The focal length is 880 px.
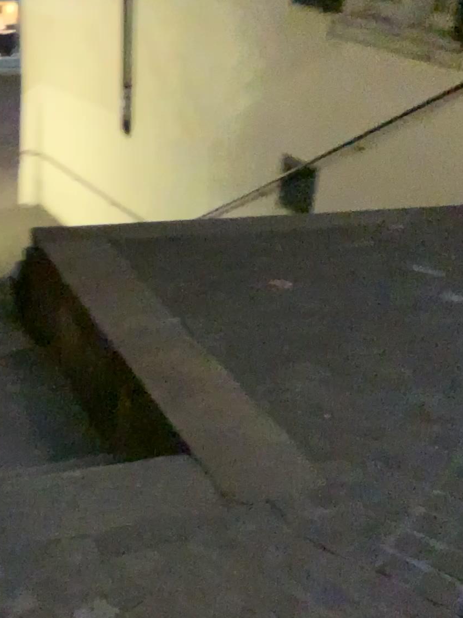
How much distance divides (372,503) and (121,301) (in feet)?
5.35

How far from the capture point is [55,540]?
7.02 ft

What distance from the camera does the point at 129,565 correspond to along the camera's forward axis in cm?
206

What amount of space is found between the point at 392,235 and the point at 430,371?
5.66 ft

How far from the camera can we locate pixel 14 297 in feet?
15.7

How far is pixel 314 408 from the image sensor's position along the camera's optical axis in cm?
286

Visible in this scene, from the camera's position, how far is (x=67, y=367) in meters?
4.02

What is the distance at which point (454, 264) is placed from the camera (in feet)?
14.2

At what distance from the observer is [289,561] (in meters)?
2.12

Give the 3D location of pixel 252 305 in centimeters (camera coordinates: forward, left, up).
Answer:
(368, -9, 1)

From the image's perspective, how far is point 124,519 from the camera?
225cm

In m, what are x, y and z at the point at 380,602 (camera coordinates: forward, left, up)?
(2.00, -0.34, -0.67)

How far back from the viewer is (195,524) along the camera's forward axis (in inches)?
88.4

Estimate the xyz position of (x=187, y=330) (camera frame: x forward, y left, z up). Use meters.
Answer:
(3.40, 0.17, -0.08)
